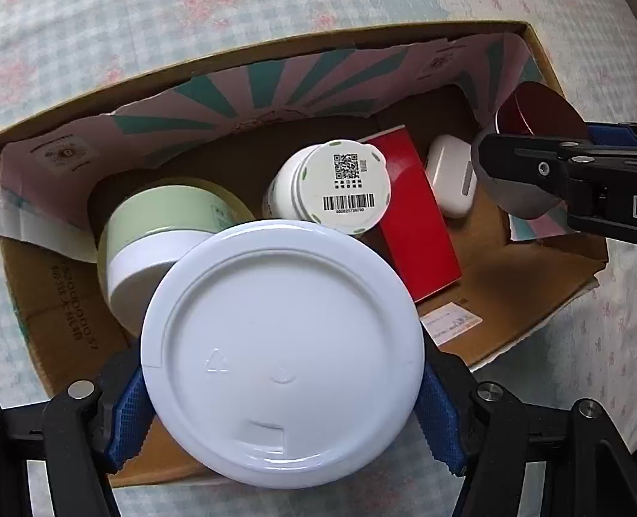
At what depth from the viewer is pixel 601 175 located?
78 millimetres

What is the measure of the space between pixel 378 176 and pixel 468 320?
0.095 m

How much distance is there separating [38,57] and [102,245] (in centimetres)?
16.7

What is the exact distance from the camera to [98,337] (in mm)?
164

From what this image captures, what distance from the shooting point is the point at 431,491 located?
24.4 cm

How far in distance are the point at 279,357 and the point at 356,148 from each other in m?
0.089

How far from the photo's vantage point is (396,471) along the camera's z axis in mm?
238

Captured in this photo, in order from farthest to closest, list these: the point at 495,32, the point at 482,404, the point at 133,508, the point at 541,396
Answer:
1. the point at 541,396
2. the point at 133,508
3. the point at 495,32
4. the point at 482,404

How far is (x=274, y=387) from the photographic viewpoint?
0.078 m

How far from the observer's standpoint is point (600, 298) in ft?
0.927

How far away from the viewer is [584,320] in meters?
0.277

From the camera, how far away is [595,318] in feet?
0.921

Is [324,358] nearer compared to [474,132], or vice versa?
[324,358]

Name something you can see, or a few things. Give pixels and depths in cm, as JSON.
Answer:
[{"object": "white earbud case", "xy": [451, 175], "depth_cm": 23.1}, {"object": "white tub", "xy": [283, 354], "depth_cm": 7.9}, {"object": "red carton", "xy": [415, 215], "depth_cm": 20.4}, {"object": "pale green jar", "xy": [161, 227], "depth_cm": 13.3}, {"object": "white bottle", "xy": [336, 184], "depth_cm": 13.5}]

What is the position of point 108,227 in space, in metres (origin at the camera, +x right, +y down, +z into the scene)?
(-0.093, -0.012, 0.147)

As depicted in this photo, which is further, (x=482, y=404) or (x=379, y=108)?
(x=379, y=108)

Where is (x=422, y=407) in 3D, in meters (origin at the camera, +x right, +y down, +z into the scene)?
(0.028, 0.039, 0.090)

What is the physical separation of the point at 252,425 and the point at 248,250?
0.040 meters
